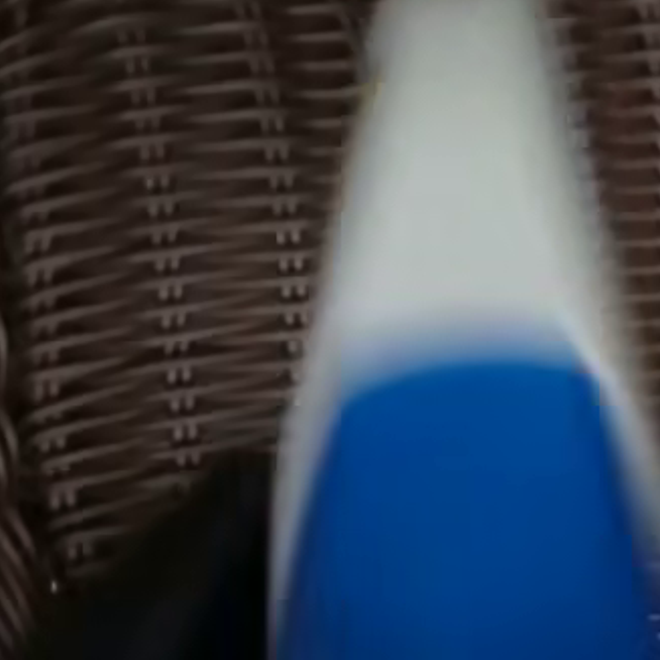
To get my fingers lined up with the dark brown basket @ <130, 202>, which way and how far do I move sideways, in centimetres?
Left by 7.4 cm
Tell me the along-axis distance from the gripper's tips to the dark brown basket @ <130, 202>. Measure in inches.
4.9 in
